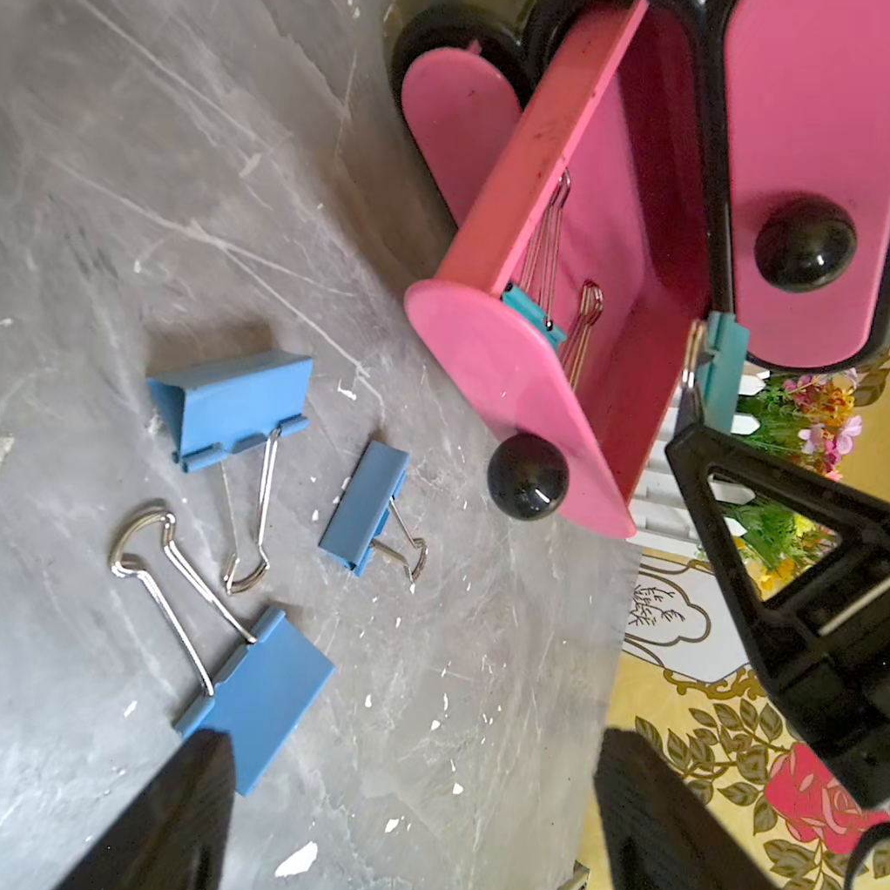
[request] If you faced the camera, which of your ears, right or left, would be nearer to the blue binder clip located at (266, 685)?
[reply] Right.
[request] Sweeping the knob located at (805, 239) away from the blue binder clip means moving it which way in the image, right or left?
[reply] Right.
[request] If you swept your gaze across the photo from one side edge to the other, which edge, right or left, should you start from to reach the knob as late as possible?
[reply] Left.
